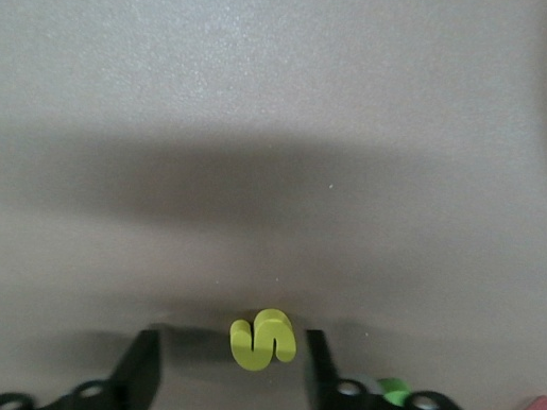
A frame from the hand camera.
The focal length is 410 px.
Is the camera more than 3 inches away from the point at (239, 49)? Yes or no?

Yes

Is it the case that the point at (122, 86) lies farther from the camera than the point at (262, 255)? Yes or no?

No

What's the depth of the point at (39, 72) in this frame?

5.1 inches

